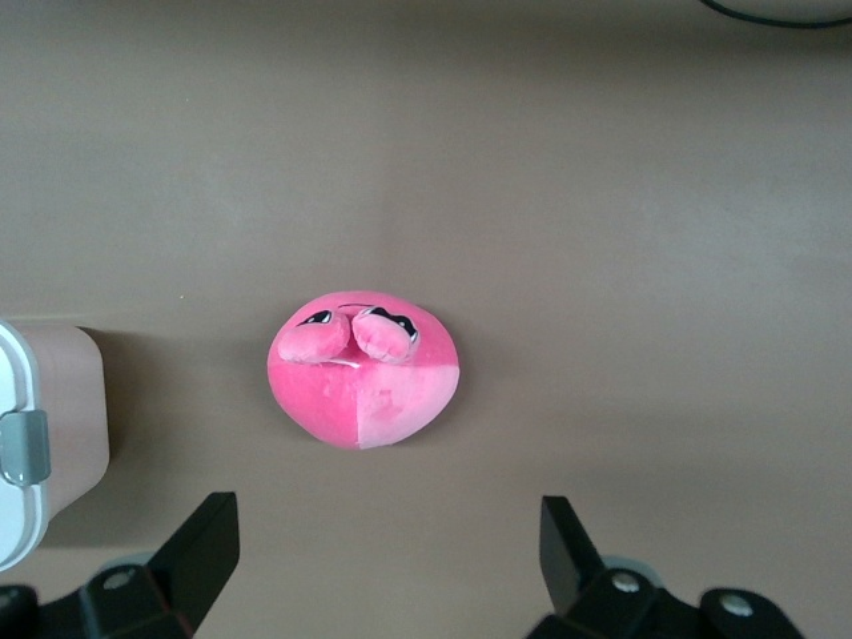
(1) From the viewpoint of the camera, is the lid to the right or left of the toy?
Solution: left
(2) Quick check: is the toy too wide for fingers that open to 3 inches? (Y/N)
Solution: Y
